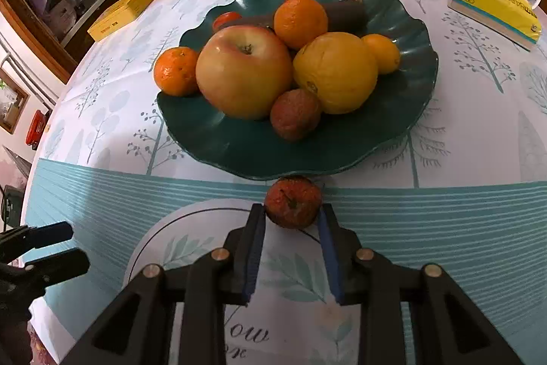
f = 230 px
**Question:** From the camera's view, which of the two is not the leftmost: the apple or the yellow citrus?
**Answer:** The yellow citrus

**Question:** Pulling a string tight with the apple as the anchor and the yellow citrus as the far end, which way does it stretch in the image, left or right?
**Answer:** Right

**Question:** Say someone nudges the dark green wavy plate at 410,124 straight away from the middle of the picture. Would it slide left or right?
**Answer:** Right

